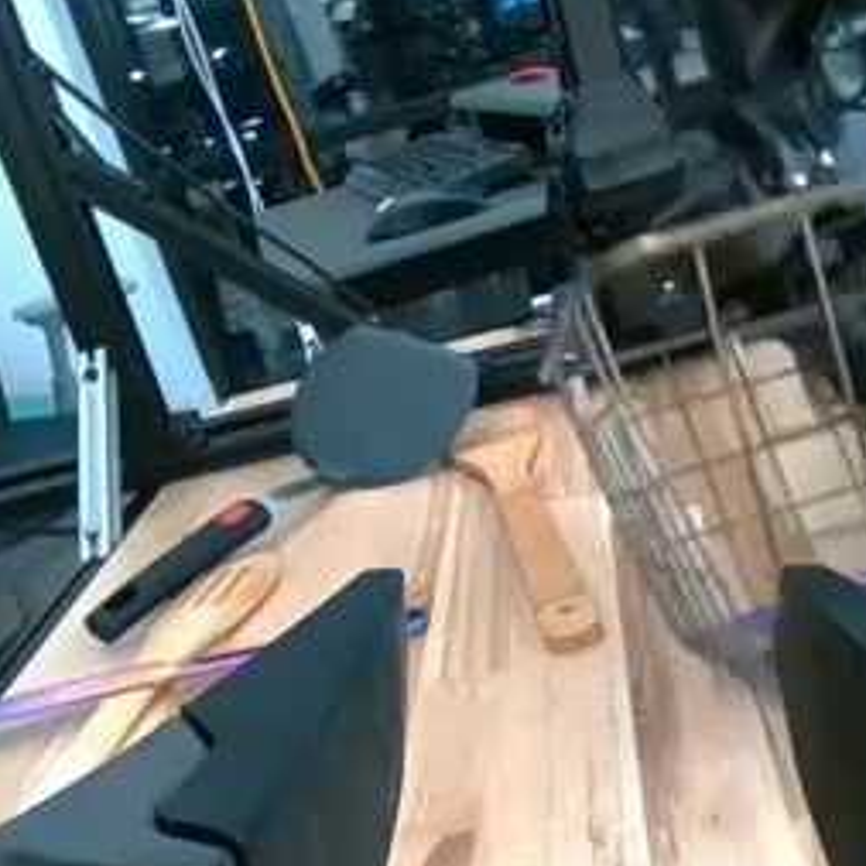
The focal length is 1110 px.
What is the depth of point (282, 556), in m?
0.619
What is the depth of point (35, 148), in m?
0.717
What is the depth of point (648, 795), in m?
0.363
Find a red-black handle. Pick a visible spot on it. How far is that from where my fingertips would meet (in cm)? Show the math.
Where the fingertips would meet: pixel (608, 609), depth ≈ 10.9 cm
Red-black handle: pixel (213, 542), depth ≈ 61.2 cm
Ahead = object depth - fingertip depth = 61.2 - 10.9 = 50.3 cm
Right of the fingertips ≈ -16.9 cm
Down from the fingertips ≈ 4.9 cm
Distance = sqrt(ahead^2 + right^2 + down^2) = sqrt(50.3^2 + (-16.9)^2 + 4.9^2) = 53.3 cm
